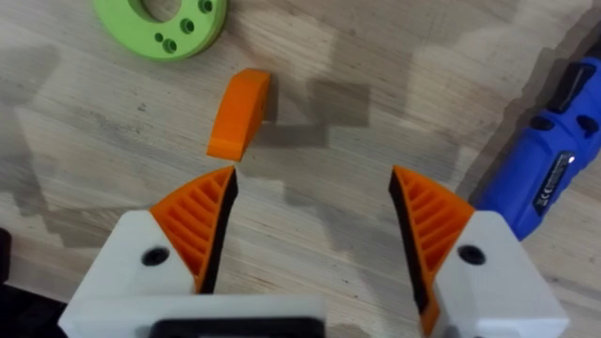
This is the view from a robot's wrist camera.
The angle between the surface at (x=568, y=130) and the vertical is 67°.
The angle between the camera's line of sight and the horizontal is 66°.
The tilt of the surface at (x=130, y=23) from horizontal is 2°.
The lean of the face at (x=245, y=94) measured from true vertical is 30°.
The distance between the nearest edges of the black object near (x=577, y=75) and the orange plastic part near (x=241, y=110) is 196 mm.
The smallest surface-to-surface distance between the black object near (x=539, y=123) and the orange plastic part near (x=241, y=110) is 192 mm.
